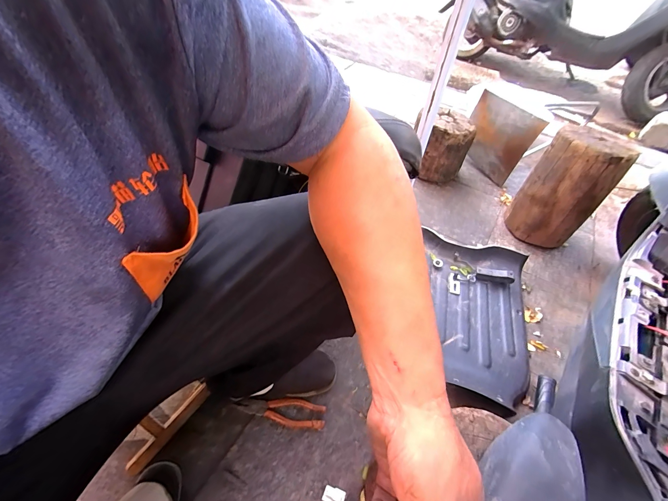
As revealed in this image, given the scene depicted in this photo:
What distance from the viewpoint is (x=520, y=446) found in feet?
0.918

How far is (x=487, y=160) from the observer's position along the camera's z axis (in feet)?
3.790

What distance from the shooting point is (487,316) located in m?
0.750

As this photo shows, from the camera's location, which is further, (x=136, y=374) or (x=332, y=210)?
(x=136, y=374)

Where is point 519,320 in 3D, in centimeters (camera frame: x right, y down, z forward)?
(49.2, 18.6, 76.1)

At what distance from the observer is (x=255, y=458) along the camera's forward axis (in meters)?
0.559

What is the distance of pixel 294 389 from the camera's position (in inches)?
24.19

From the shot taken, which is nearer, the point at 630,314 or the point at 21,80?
the point at 21,80

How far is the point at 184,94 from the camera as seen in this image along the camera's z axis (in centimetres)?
19.0

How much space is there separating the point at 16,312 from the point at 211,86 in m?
0.205

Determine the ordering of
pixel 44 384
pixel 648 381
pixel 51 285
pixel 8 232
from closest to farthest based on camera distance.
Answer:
1. pixel 8 232
2. pixel 51 285
3. pixel 44 384
4. pixel 648 381

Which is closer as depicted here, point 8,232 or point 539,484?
point 8,232

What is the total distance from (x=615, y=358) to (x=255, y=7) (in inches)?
22.12

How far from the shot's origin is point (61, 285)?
206 millimetres

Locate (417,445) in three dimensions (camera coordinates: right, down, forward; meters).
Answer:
(0.059, 0.137, 0.203)

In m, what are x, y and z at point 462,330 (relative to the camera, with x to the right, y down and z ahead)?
(0.320, 0.199, 0.714)

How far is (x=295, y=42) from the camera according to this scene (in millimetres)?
219

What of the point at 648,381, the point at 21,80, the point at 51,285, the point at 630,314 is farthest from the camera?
the point at 630,314

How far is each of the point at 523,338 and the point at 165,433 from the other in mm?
843

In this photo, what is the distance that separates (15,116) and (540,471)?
45.3 cm

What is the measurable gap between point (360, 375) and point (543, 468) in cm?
44.3

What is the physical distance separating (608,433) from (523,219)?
0.733 metres

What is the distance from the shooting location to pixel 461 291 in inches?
30.82
